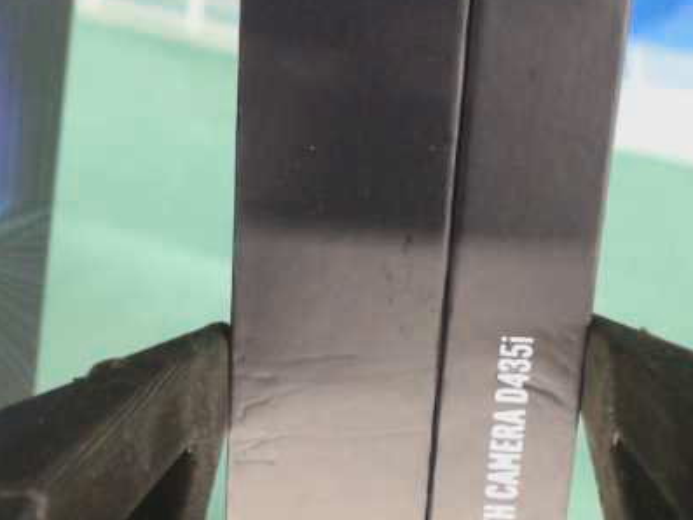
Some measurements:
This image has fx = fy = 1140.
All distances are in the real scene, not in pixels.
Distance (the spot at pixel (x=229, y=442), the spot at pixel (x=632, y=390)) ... 5.9cm
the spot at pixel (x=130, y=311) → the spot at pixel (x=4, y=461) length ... 41.5cm
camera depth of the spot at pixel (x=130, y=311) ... 50.9cm
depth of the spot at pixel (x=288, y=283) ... 14.9cm
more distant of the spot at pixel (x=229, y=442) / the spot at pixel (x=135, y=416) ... the spot at pixel (x=229, y=442)
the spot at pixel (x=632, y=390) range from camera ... 12.4cm
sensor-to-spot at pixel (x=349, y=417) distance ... 15.4cm
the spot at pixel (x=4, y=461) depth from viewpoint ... 10.0cm
